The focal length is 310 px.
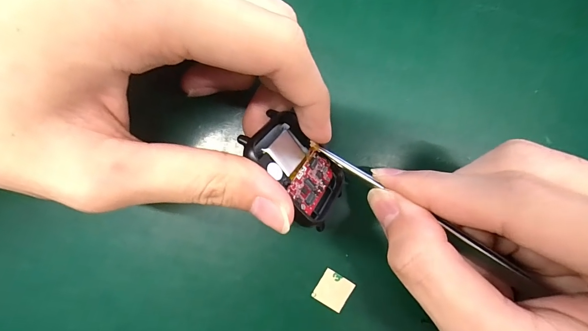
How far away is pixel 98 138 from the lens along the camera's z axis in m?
0.091

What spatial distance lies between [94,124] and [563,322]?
0.149 meters

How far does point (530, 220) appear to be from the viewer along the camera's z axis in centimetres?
8.6

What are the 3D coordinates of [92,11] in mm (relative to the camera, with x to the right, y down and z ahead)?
(-46, -35, 70)

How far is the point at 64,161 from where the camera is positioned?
3.42 inches

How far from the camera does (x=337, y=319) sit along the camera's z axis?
14.2 cm

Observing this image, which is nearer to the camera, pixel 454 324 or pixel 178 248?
pixel 454 324

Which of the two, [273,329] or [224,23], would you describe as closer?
[224,23]

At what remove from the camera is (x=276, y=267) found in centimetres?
14.2

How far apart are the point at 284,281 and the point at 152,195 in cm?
7.5

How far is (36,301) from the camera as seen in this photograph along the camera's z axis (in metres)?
0.141

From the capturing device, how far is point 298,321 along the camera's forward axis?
14.3 centimetres

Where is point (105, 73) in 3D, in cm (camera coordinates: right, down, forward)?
(-4.9, -2.4, 8.0)

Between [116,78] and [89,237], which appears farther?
[89,237]

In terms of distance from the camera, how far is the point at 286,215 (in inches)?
4.20

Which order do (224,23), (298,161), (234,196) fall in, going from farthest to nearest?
(298,161), (234,196), (224,23)

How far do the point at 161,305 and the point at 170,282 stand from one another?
11 mm

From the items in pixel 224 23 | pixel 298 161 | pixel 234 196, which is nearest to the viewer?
pixel 224 23

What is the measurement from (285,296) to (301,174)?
5.9 centimetres

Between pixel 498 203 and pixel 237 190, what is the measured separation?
0.266 ft

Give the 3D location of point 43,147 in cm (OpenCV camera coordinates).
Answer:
(-7.0, -0.5, 8.6)

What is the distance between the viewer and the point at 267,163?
11.5 cm

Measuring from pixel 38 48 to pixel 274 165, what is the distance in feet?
0.246
